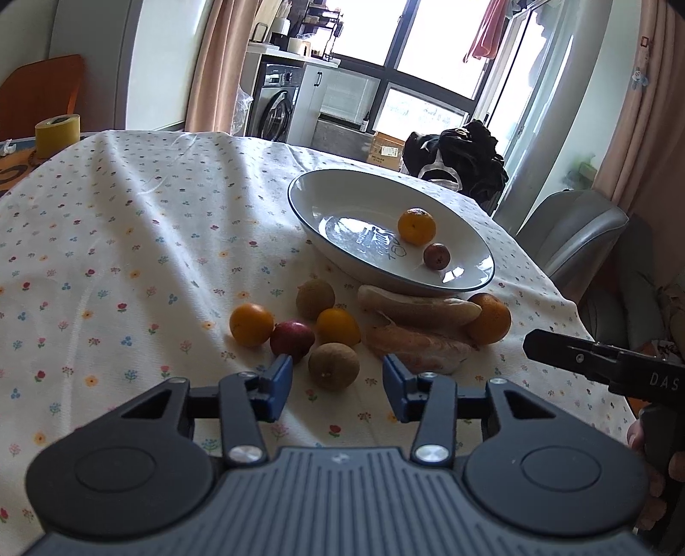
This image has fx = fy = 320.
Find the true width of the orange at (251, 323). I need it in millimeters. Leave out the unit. 26
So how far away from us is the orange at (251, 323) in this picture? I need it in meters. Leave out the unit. 0.175
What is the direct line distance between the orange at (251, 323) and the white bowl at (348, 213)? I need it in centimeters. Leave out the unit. 19.8
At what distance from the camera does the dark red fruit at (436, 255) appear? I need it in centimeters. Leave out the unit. 29.4
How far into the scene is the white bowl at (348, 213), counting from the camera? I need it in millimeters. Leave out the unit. 336
